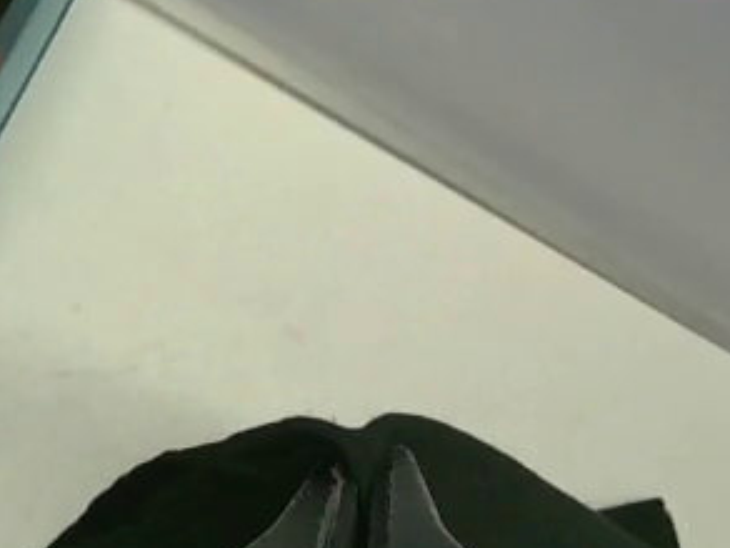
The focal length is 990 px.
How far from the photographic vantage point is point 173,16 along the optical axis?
601 mm

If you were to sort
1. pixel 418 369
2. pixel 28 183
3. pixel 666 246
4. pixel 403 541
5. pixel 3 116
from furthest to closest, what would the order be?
pixel 666 246, pixel 418 369, pixel 28 183, pixel 3 116, pixel 403 541

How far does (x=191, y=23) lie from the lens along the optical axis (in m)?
0.61

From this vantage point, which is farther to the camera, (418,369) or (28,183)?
(418,369)

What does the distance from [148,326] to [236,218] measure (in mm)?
90

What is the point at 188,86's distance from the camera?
1.914 ft

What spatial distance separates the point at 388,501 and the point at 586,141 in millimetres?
574

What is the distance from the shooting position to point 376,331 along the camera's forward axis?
579 mm

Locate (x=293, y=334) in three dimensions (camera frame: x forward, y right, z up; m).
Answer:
(0.547, -0.039, -0.034)

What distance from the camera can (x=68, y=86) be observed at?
0.54 m

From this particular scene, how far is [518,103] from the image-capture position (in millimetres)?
642

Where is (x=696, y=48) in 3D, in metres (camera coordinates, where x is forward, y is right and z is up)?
(0.579, 0.195, 0.132)

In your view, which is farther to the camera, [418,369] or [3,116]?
[418,369]

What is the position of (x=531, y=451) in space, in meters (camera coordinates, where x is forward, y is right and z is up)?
(0.604, 0.104, -0.111)

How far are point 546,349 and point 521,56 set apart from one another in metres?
0.19

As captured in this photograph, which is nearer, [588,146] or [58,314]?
[58,314]

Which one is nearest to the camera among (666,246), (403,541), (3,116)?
(403,541)

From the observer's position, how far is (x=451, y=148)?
2.215 feet

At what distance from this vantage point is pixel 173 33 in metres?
0.59

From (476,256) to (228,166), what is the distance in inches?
6.99

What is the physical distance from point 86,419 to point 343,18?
29.5cm

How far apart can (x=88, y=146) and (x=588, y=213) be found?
1.173ft

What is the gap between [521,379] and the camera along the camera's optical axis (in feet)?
2.06
